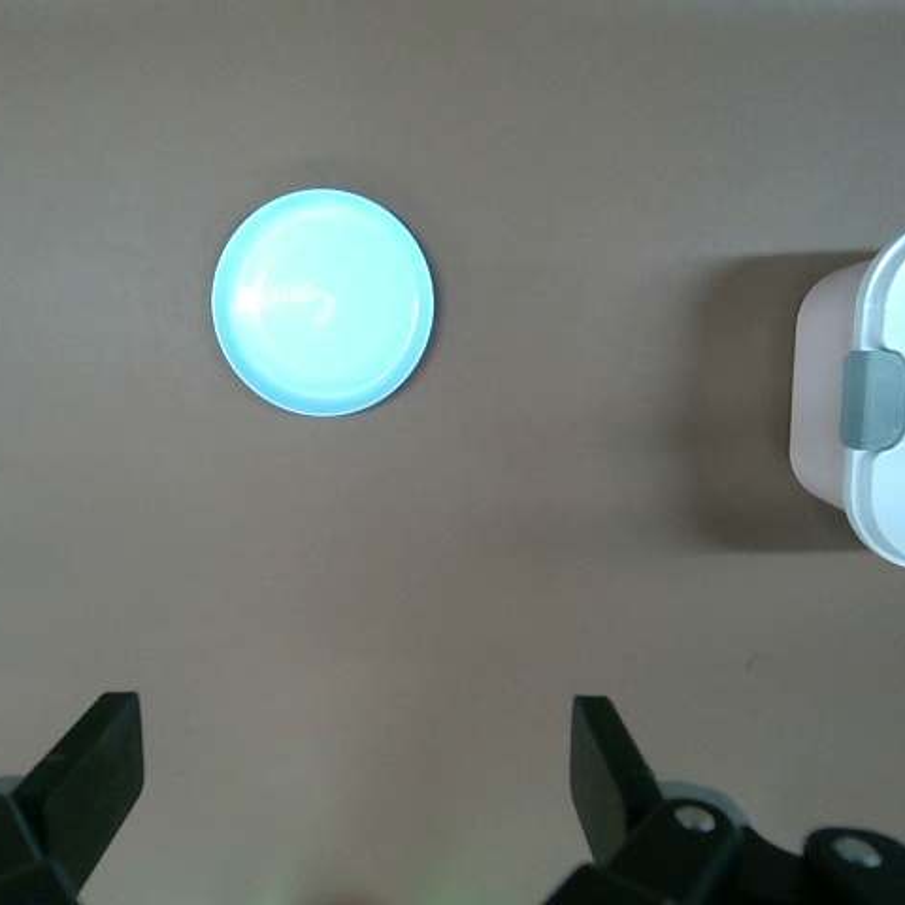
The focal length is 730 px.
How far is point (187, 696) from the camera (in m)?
0.685
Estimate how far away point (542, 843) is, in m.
0.703
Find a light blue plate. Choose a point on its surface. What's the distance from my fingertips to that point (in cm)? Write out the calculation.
Where the fingertips would meet: pixel (355, 736), depth ≈ 16.4 cm
Light blue plate: pixel (323, 291), depth ≈ 61.6 cm
Ahead = object depth - fingertip depth = 61.6 - 16.4 = 45.2 cm
Right of the fingertips ≈ -5.6 cm
Down from the fingertips ≈ -20.5 cm
Total distance = sqrt(ahead^2 + right^2 + down^2) = sqrt(45.2^2 + (-5.6)^2 + (-20.5)^2) = 49.9 cm
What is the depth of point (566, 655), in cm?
67.1
